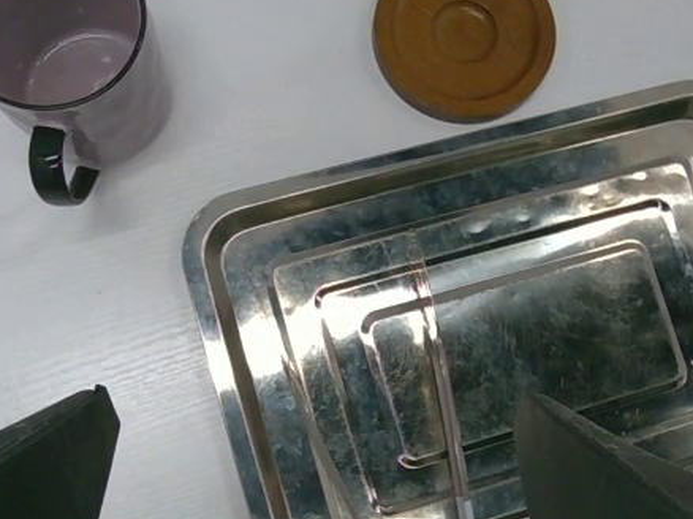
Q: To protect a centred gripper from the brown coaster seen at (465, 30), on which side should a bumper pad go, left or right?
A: right
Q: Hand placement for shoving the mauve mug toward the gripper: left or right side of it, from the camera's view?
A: left
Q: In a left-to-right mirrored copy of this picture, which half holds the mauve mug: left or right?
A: right
